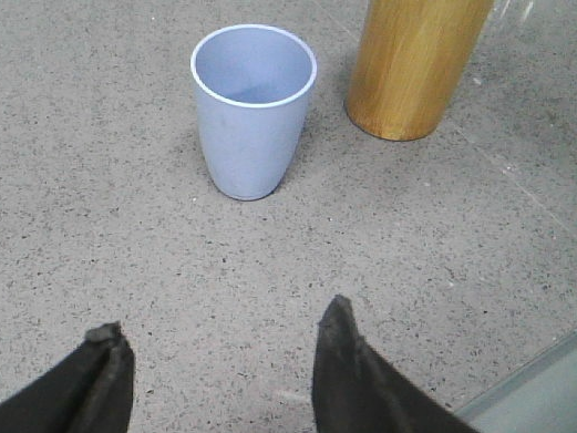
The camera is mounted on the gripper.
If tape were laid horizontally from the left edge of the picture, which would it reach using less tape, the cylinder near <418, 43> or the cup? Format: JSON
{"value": "the cup"}
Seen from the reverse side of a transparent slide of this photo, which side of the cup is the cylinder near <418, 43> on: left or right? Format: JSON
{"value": "left"}
